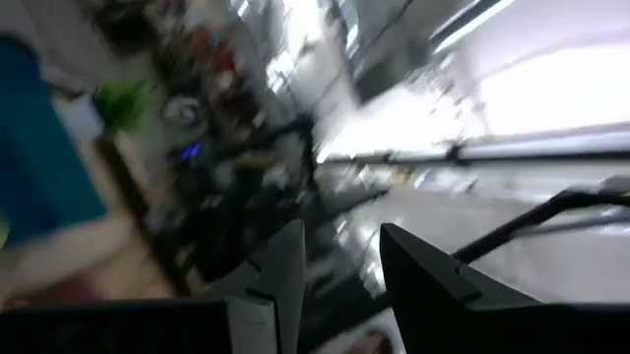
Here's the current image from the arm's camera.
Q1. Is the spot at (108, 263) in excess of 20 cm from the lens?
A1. yes

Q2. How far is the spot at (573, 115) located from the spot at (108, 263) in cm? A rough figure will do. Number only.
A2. 193

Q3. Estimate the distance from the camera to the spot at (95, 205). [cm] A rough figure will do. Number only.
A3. 41

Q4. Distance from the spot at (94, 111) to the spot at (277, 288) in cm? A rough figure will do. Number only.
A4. 57

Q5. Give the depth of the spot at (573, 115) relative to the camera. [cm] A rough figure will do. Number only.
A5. 153

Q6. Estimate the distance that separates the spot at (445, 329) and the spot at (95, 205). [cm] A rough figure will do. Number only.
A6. 46

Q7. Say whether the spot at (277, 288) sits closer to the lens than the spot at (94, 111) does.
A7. yes

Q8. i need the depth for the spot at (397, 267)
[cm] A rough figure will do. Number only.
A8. 9

